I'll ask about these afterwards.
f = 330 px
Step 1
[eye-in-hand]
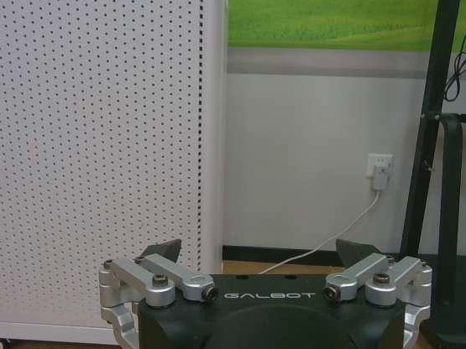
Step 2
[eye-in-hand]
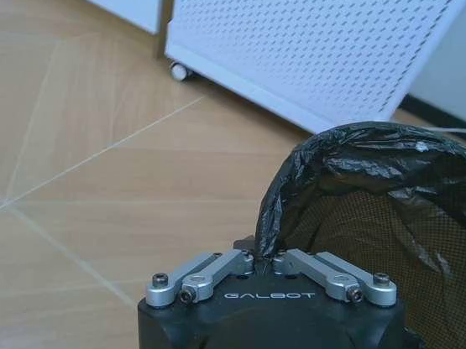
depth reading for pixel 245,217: 590mm
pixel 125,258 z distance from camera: 476mm
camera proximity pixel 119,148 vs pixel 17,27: pixel 119,148
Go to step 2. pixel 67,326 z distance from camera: 394mm
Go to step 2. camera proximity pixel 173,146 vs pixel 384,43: pixel 384,43
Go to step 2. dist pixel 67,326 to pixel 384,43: 651mm
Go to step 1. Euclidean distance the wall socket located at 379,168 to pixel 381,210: 167mm
